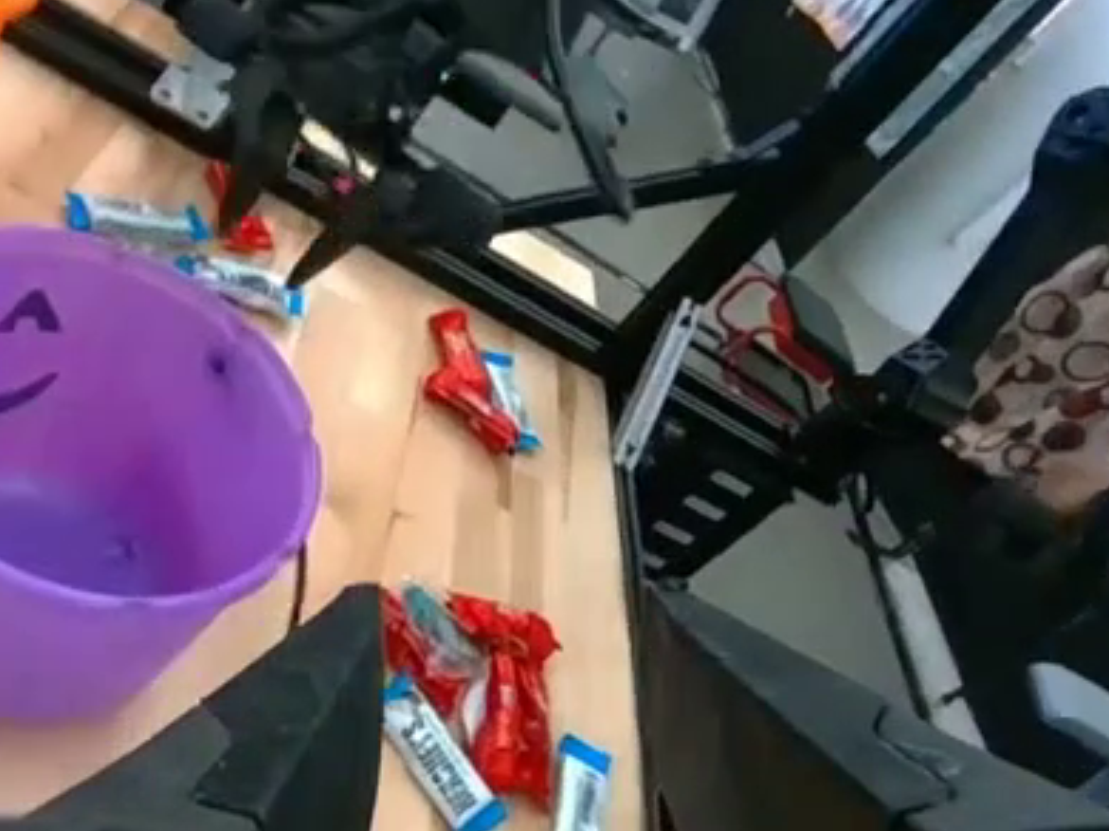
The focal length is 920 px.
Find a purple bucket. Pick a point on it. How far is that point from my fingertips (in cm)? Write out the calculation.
Where the fingertips would meet: pixel (516, 625), depth ≈ 11.0 cm
Purple bucket: pixel (78, 459), depth ≈ 44.4 cm
Ahead = object depth - fingertip depth = 44.4 - 11.0 = 33.4 cm
Right of the fingertips ≈ -18.1 cm
Down from the fingertips ≈ -2.1 cm
Distance = √(ahead² + right² + down²) = √(33.4² + (-18.1)² + (-2.1)²) = 38.0 cm
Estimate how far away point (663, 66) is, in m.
4.784
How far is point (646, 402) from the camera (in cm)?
77.3
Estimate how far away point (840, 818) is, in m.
0.063
